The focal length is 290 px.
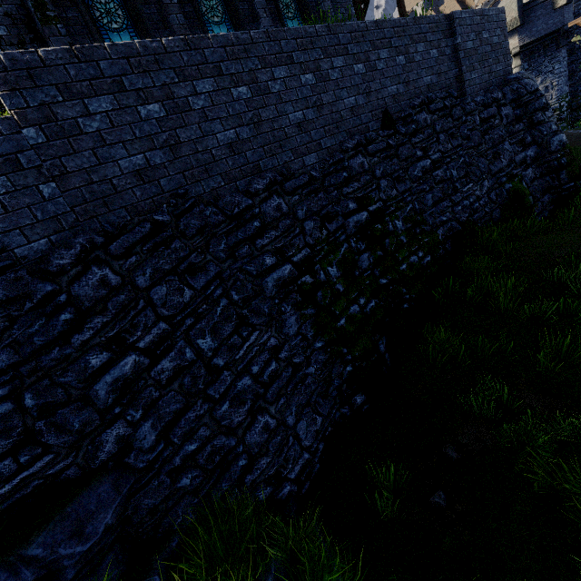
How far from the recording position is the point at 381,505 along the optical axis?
14.2ft

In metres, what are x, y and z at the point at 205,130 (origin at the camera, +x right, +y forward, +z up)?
(-1.30, 4.43, 2.45)

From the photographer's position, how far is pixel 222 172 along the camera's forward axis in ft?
15.2

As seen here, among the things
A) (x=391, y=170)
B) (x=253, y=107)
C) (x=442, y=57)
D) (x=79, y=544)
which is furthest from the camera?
(x=442, y=57)

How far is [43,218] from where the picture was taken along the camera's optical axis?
3.46m

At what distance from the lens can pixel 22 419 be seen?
323 centimetres

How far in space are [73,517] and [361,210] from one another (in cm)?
637

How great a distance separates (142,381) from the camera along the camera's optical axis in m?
3.85

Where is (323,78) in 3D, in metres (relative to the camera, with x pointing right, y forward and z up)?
(0.64, 5.59, 4.08)

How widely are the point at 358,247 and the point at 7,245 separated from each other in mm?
5316

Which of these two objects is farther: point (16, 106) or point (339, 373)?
point (339, 373)

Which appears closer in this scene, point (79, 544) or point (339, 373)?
point (79, 544)

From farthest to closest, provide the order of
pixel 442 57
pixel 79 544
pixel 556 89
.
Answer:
pixel 556 89
pixel 442 57
pixel 79 544

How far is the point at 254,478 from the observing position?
14.2 feet

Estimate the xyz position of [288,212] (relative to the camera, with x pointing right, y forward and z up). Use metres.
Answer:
(-0.04, 5.17, 1.38)

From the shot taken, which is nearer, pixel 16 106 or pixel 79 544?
pixel 79 544

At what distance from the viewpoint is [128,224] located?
3953mm

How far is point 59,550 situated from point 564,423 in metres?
6.32

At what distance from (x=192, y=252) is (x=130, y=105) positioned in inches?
81.6

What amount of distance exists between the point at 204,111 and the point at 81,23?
5784mm

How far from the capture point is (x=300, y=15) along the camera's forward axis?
1048cm

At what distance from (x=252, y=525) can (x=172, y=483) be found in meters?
1.19

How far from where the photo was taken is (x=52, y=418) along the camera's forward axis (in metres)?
3.36
